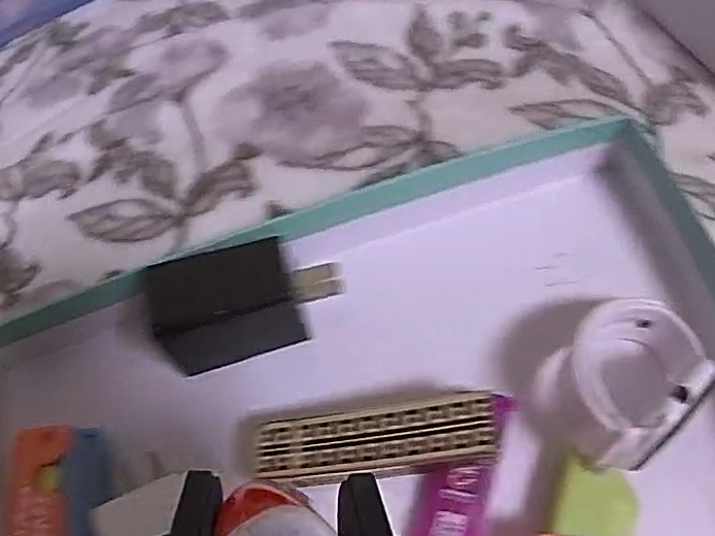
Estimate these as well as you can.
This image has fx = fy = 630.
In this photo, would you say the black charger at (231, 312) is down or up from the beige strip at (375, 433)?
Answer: up
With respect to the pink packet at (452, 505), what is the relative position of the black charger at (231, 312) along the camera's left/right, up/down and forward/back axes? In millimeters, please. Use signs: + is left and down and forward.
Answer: (70, -61, 22)
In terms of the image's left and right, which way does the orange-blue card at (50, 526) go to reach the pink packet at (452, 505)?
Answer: right
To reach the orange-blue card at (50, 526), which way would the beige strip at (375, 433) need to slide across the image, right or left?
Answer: left
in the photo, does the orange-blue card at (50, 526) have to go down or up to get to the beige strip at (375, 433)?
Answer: up
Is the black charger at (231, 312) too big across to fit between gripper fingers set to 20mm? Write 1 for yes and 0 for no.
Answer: 1
